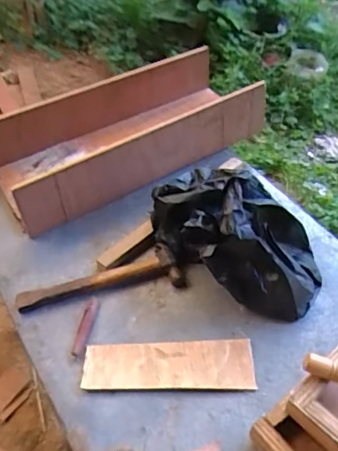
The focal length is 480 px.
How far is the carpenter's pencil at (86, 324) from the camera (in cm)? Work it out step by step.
Opposite edges: (95, 298), (75, 357)
Real span across the line of sight ≈ 9.0 cm
Apparent span = √((95 − 75)² + (357 − 298)²) = 62 px
Depth = focal length × real span ÷ apparent span = 480 × 9.0 ÷ 62 = 69.7 cm
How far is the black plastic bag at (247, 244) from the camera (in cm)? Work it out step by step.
Opposite edges: (155, 249), (312, 249)
Real span across the line of sight ≈ 24.1 cm
Apparent span = 312 − 155 = 157 px
Depth = focal length × real span ÷ apparent span = 480 × 24.1 ÷ 157 = 73.7 cm
